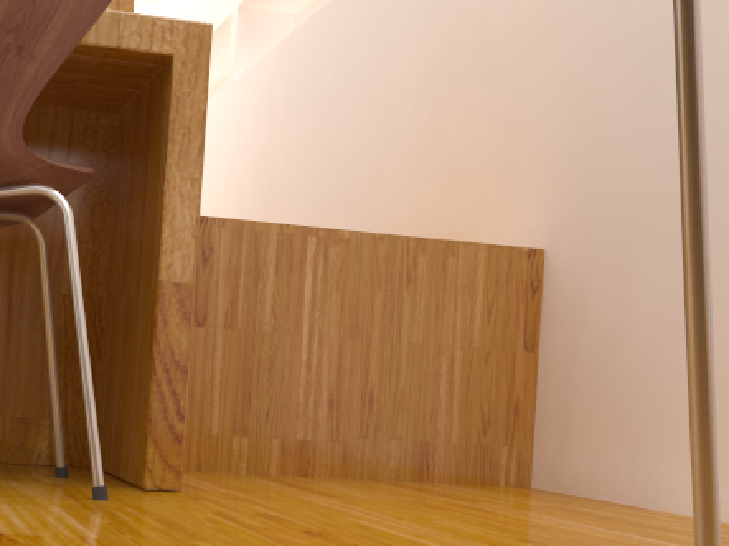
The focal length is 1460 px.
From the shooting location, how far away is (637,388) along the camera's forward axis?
7.29 feet

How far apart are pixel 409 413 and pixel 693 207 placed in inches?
72.2

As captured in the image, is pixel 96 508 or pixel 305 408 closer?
pixel 96 508

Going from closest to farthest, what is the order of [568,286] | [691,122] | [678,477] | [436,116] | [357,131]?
[691,122] → [678,477] → [568,286] → [436,116] → [357,131]

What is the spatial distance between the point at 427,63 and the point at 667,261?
118 centimetres

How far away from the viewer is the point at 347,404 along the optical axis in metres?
2.44

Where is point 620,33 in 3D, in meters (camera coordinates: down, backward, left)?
(-0.38, -2.38, -0.41)

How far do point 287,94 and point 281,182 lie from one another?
259 mm

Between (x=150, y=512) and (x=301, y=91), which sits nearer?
(x=150, y=512)

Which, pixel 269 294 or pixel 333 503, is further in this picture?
pixel 269 294

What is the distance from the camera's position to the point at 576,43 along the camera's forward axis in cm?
253

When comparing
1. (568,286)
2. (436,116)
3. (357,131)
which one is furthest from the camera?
(357,131)

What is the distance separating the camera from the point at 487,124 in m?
2.87

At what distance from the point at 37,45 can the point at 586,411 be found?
1.12m

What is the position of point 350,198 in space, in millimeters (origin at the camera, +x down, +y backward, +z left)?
(-185, -3677, 36)

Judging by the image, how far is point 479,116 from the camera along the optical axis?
9.57 feet

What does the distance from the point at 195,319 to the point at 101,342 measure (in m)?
0.17

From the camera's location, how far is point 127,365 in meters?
2.03

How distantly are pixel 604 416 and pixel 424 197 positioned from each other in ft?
3.20

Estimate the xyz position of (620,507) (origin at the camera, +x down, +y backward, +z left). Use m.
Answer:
(0.35, -2.16, -0.38)

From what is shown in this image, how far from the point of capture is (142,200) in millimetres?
2021

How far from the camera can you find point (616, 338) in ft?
7.54

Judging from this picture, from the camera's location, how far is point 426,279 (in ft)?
8.20
